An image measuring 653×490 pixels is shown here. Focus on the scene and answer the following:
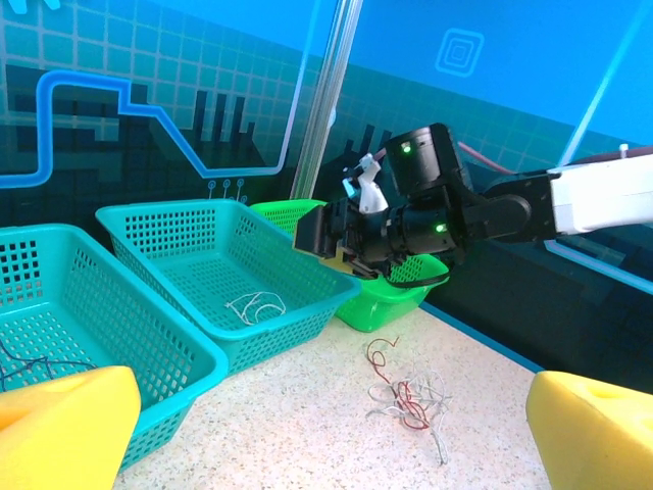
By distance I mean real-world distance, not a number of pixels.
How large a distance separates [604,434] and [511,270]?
29.04 inches

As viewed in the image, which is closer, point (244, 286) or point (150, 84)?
point (150, 84)

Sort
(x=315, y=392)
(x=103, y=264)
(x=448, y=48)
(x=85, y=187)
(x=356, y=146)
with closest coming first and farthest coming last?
1. (x=103, y=264)
2. (x=315, y=392)
3. (x=85, y=187)
4. (x=448, y=48)
5. (x=356, y=146)

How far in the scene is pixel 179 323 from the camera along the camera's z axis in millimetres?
409

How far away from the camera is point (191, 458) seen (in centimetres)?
39.1

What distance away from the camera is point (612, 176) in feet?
1.041

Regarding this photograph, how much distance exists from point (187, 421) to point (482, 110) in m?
0.683

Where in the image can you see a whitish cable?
(255, 304)

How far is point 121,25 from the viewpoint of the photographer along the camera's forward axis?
52.8 cm

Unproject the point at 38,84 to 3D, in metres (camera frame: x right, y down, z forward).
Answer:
(-0.354, -0.197, 0.483)

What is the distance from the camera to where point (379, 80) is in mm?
828

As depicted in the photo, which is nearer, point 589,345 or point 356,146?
point 589,345

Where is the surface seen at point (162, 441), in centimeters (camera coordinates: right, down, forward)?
(-15.9, 19.1, 38.1)

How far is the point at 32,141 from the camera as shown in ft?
1.651

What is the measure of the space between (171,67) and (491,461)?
27.88 inches

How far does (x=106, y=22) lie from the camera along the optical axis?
51.3 cm

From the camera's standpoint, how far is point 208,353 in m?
0.384

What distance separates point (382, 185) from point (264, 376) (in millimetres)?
500
